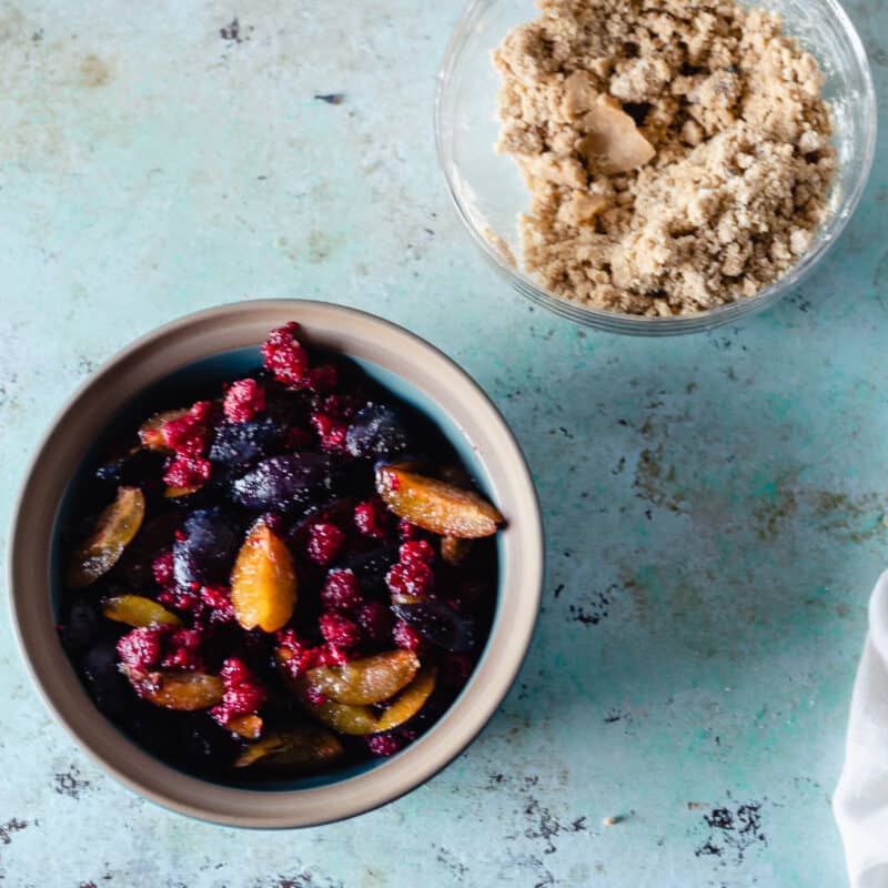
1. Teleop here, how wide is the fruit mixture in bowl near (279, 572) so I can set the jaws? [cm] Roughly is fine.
roughly 16 cm
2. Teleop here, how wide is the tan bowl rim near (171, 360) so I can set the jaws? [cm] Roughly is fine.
roughly 19 cm
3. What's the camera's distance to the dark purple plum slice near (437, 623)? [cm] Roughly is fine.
56 cm, roughly.
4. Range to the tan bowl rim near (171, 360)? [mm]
586 mm.
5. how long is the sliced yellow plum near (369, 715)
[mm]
It's about 42 mm long.
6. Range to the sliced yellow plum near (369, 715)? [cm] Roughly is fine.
Approximately 57 cm.
